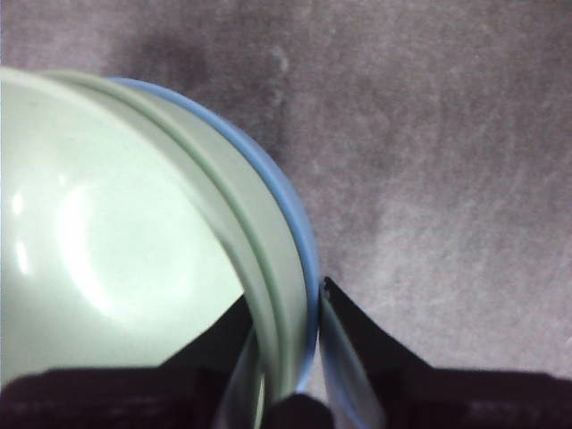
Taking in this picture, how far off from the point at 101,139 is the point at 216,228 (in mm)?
70

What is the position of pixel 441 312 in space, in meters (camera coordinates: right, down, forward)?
(0.062, 0.042, 0.169)

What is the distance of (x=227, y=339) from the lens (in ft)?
0.299

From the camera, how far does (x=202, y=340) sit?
9.0 cm

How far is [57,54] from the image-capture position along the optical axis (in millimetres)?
180

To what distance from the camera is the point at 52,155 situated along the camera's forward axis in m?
0.137

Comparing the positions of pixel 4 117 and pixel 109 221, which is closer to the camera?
pixel 4 117

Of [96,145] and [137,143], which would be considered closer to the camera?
[137,143]

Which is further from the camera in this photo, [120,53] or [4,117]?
[120,53]

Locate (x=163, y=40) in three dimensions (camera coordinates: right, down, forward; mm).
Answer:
(-55, -72, 170)

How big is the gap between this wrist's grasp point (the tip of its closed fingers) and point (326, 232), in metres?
0.045

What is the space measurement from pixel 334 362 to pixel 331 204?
85 millimetres

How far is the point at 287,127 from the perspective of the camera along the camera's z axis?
0.167 m

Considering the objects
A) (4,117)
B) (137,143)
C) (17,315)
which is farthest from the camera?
(17,315)

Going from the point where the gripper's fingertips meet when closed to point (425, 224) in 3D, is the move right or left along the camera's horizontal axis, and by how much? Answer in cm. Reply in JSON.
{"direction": "right", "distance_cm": 5.4}

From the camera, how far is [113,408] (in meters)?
0.053

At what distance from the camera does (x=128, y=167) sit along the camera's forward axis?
140 millimetres

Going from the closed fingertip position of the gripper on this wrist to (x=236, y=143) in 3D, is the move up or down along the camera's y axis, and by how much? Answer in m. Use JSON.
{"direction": "up", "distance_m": 0.047}

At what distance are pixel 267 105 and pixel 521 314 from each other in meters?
0.134

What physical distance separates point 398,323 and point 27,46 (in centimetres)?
20.7

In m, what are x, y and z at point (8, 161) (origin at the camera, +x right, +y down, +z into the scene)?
(-0.095, -0.017, 0.136)

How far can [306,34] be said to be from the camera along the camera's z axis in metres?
0.158

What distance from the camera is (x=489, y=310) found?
0.543 ft

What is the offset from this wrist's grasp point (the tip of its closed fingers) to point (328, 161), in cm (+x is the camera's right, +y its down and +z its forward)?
(1.5, -4.7, 3.2)

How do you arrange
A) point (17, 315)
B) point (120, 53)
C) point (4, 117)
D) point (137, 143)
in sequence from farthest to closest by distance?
point (120, 53), point (17, 315), point (4, 117), point (137, 143)

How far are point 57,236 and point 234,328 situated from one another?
9.7 cm

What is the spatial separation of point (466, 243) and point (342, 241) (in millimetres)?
49
